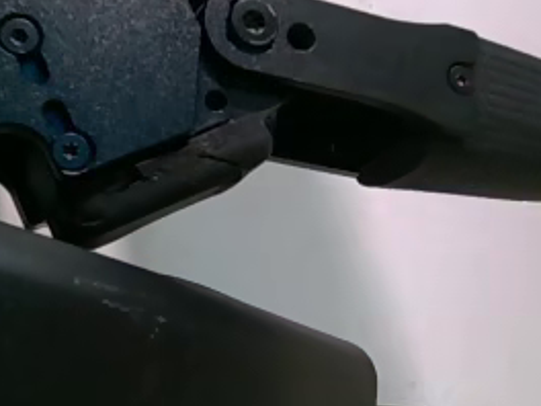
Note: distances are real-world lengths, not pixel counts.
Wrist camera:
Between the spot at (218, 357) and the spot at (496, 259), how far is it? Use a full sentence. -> A string stretched from the spot at (496, 259) to the spot at (218, 357) would measure 356 millimeters.
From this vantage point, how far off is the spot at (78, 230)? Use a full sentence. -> The distance from the camera to the spot at (78, 230) is 82 millimeters.
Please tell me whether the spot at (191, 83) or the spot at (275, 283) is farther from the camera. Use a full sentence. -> Of the spot at (191, 83) and the spot at (275, 283), the more remote from the camera is the spot at (275, 283).
